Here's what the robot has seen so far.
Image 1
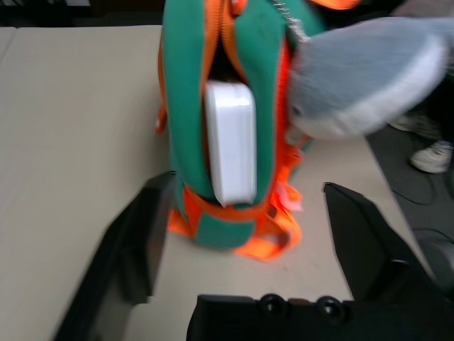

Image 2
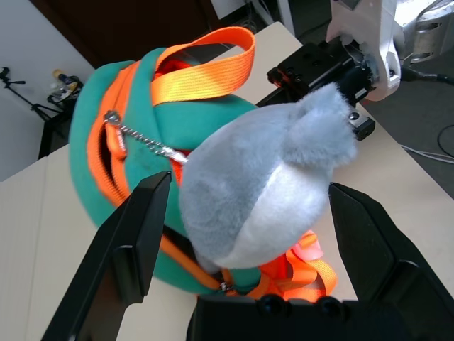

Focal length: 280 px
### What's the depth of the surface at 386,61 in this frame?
18.9 cm

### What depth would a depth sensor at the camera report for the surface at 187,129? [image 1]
17.0 cm

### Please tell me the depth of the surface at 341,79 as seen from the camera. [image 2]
20.6 cm

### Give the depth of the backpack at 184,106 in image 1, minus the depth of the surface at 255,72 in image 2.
-39.7 cm

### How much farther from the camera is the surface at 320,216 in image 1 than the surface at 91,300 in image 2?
25.9 cm

